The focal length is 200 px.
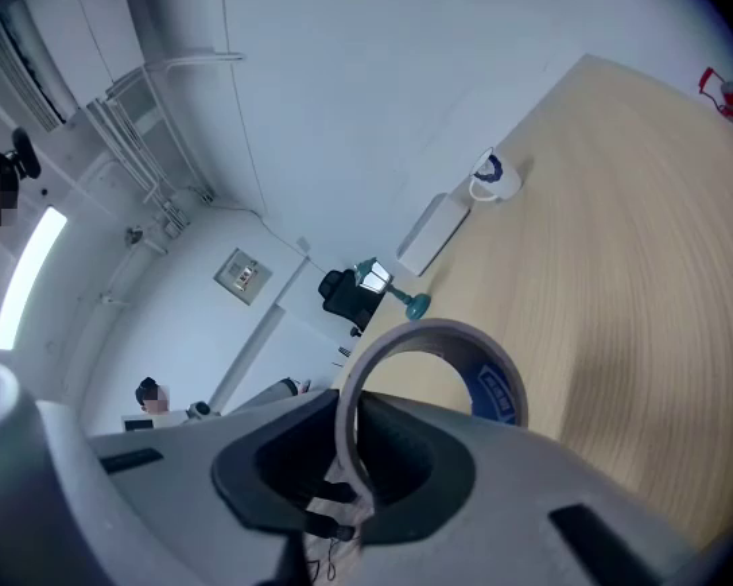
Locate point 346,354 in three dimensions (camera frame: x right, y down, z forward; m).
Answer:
(-0.210, 0.689, 2.185)

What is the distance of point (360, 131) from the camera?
80.2 cm

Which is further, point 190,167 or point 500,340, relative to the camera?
point 190,167

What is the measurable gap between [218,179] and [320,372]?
2.55 metres

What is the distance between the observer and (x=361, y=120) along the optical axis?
74.8cm

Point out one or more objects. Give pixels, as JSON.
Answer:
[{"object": "blue-printed core", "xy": [453, 356]}]

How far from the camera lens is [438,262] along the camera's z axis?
1.849ft

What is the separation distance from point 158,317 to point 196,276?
0.67m

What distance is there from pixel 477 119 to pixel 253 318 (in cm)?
236.1

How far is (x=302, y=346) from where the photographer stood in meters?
2.13

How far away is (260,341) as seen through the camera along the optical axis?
6.590 ft

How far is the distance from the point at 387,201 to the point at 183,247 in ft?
8.07

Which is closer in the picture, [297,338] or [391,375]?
[391,375]

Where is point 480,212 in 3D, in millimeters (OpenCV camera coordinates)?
(300, -208, 478)

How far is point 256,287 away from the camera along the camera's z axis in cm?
207.8

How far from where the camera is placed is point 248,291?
6.696ft

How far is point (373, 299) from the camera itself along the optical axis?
217.1 cm

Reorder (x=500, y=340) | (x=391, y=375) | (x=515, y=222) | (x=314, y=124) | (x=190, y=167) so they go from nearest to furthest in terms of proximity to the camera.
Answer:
(x=500, y=340) < (x=515, y=222) < (x=391, y=375) < (x=314, y=124) < (x=190, y=167)
